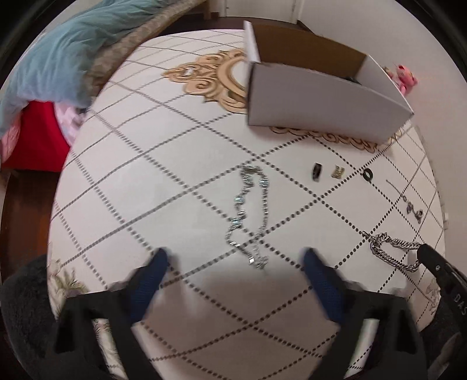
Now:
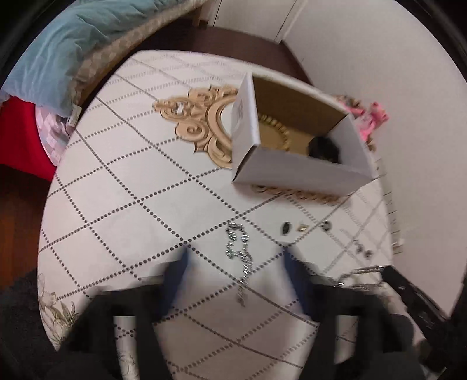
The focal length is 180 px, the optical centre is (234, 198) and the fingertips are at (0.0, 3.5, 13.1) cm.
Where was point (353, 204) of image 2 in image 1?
[395, 155]
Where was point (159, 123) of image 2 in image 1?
[168, 86]
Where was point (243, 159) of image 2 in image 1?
[249, 87]
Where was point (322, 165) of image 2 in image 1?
[342, 83]
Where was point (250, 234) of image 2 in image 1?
[271, 178]
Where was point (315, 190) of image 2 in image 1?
[348, 133]
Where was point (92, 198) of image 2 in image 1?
[99, 160]
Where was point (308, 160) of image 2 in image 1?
[322, 75]
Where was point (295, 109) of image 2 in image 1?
[309, 53]
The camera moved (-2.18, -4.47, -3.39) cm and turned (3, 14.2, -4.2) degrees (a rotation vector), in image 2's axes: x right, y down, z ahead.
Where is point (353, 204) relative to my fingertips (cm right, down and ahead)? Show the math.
Same point in image 1: (395, 155)
Lens distortion: too large to triangulate
Depth by eye ≈ 25.0 cm
Right of the camera ≈ 19.5 cm
Down from the camera ≈ 1.0 cm
Offset = (right, down, depth) − fingertips = (19.5, 1.0, 25.0) − (0.0, 3.5, 13.1) = (19.5, -2.5, 11.9) cm
Is that point where the fingertips would close? no
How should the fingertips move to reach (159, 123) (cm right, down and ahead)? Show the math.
Same point in image 1: (168, 86)
Lens distortion: too large to triangulate
Depth by eye ≈ 20.0 cm
Right of the camera ≈ -9.6 cm
Down from the camera ≈ -9.6 cm
Offset = (right, down, depth) − fingertips = (-9.6, -9.6, 20.0) − (0.0, 3.5, 13.1) = (-9.6, -13.1, 6.9) cm
Is that point where the fingertips would close? no
